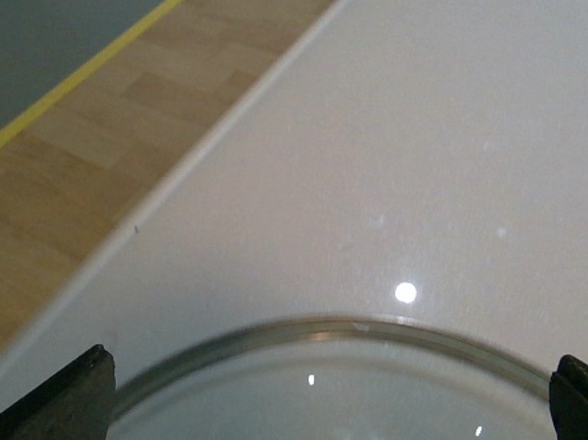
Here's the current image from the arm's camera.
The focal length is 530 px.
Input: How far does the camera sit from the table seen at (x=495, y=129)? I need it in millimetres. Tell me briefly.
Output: Roughly 289 mm.
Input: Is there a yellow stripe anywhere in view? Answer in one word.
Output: Yes
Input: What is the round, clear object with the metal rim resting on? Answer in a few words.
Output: On the white table
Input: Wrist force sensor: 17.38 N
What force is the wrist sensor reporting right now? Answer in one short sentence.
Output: The wrist force sensor reads 17.38 N.
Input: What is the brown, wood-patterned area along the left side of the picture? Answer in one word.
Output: Floor
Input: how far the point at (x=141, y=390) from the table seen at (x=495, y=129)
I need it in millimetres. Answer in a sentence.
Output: They're about 220 mm apart.
